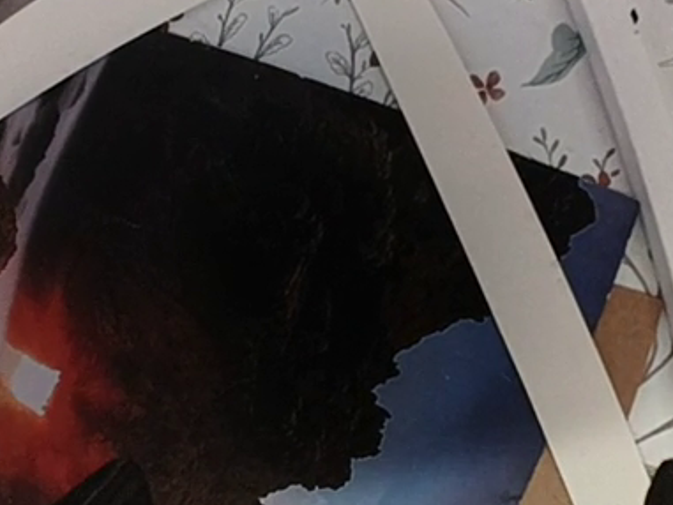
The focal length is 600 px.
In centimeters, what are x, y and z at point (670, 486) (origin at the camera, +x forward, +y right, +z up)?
(8.5, 5.5, -4.1)

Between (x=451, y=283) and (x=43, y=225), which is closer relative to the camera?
(x=451, y=283)

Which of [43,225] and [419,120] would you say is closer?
[419,120]

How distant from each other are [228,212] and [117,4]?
0.350ft

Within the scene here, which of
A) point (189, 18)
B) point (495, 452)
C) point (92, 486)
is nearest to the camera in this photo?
point (92, 486)

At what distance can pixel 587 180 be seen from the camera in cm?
17.6

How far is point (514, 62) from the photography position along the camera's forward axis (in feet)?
0.62

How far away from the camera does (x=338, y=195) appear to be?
0.20 metres

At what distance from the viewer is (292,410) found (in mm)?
191

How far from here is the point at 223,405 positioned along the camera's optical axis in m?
0.20

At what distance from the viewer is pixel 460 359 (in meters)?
0.18

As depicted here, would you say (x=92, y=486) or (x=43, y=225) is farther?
(x=43, y=225)

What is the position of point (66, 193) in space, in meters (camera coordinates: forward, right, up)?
(0.220, -0.106, 0.021)

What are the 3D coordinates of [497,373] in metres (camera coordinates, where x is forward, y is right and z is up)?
(0.178, 0.049, -0.038)

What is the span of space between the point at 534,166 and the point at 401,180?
0.04 m

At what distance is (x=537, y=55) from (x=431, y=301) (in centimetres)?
8.9

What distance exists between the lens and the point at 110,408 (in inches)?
8.15

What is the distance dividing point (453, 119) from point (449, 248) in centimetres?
4.2

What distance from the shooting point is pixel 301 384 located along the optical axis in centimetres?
19.2

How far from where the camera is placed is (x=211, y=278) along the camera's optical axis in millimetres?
202

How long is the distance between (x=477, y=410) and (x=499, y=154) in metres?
0.08

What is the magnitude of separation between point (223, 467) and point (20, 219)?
127 mm

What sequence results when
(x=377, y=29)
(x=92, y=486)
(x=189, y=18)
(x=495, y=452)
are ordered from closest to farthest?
(x=92, y=486), (x=495, y=452), (x=377, y=29), (x=189, y=18)
